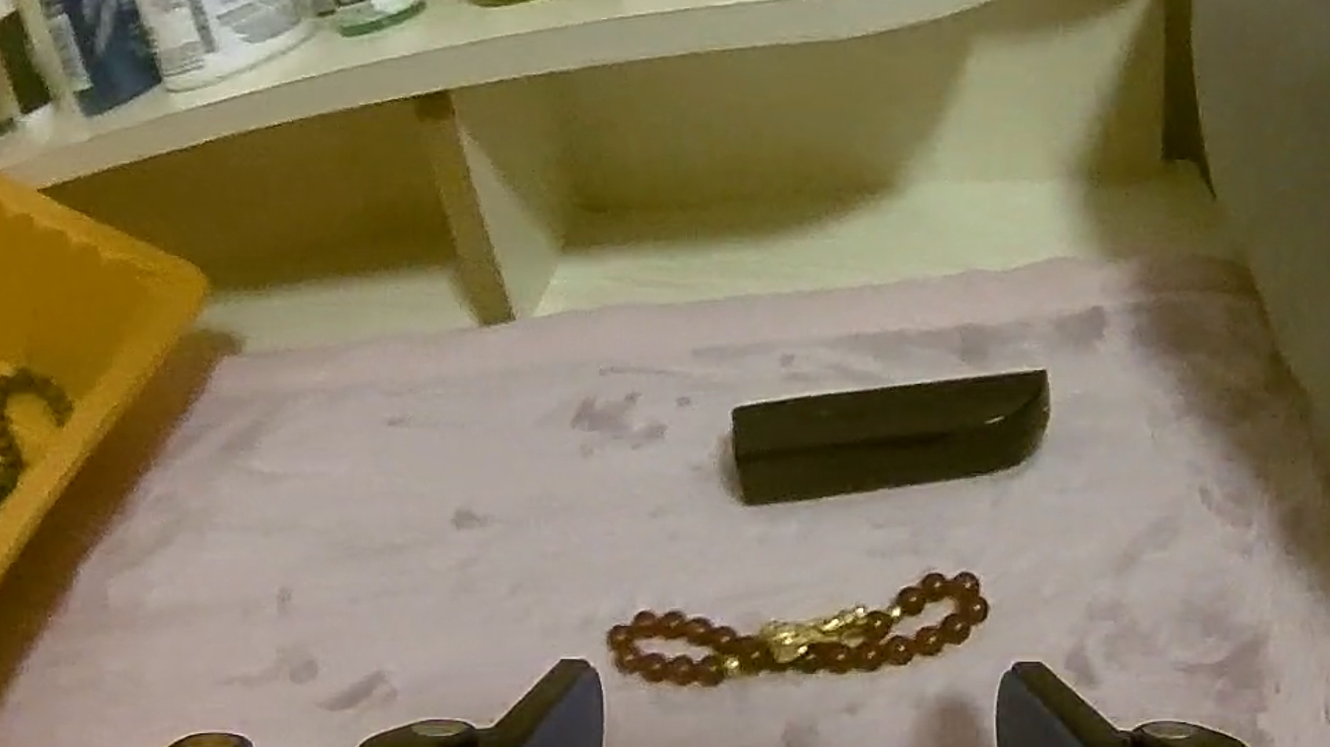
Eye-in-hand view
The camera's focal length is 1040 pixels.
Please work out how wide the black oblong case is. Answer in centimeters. Measured across, the black oblong case comes to 2.3 centimeters.
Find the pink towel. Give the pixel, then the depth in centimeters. column 416, row 531, 24.6 centimeters
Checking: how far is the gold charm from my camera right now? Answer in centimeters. As far as I can tell, the gold charm is 20.6 centimeters from the camera.
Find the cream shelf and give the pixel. column 526, row 36
